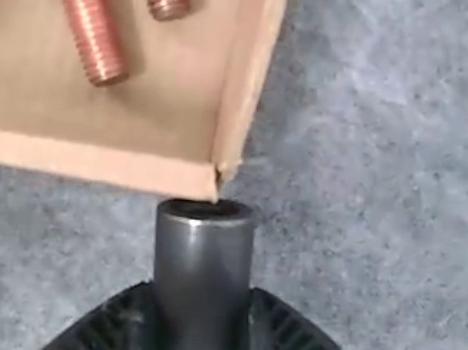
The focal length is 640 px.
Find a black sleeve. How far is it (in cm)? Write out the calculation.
Pixel: (202, 274)
Edges: (157, 296), (247, 301)
Size in pixels = √((247 − 157)² + (301 − 296)²) = 90 px
Real size ≈ 1.7 cm
Depth = focal length × real size / size in pixels = 640 × 1.7 / 90 = 12.1 cm
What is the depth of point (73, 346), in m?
0.108
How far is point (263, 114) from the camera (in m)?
0.156
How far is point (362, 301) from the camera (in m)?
0.158
